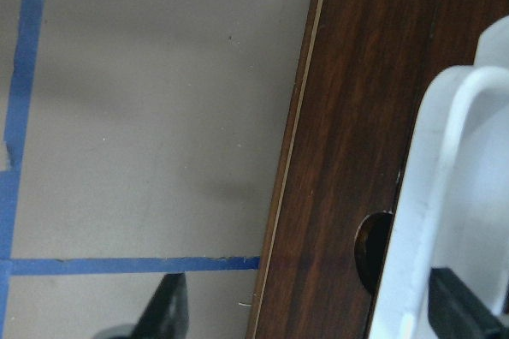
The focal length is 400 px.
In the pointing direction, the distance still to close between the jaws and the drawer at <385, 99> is 4.4 cm.
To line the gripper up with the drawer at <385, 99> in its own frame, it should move 4.3 cm to the right and 7.2 cm up.
